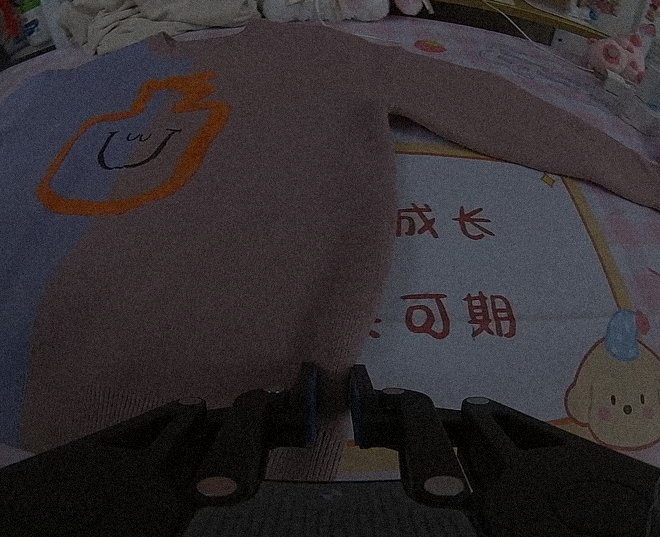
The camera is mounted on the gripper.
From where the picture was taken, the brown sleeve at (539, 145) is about 27.3 centimetres away.
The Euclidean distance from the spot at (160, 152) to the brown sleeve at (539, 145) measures 29.5 centimetres.
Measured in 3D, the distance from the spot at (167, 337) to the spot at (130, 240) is 8.2 centimetres.
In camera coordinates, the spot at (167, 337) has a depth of 15.4 centimetres.
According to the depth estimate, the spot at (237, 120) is 26.9 centimetres from the camera.
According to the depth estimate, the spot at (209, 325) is 15.9 centimetres from the camera.
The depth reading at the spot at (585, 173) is 25.6 centimetres.
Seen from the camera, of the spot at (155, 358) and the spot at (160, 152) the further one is the spot at (160, 152).
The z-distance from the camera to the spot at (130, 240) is 20.3 centimetres.
